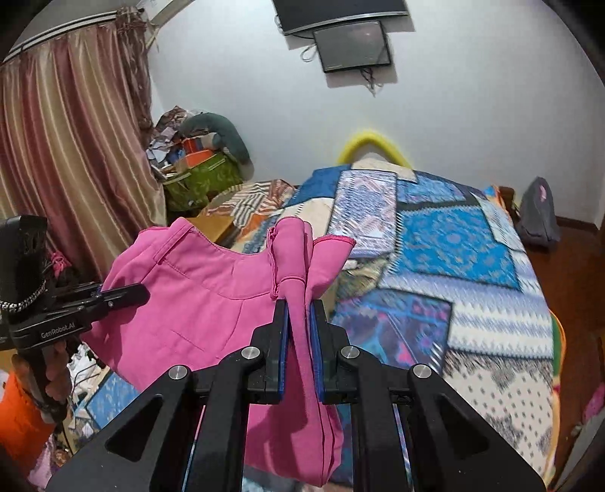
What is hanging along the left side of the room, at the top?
It's a striped curtain.
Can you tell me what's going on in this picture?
Black gripper jaws are holding up a pink garment in a bedroom with a patchwork-covered bed, a striped curtain and a pile of belongings in the corner.
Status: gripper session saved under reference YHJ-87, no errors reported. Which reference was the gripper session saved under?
YHJ-87
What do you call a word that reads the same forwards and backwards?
A palindrome
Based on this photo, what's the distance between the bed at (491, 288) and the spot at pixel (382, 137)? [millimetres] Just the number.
1258
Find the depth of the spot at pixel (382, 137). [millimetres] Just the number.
1252
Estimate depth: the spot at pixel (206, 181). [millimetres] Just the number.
1486
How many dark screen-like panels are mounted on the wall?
Two
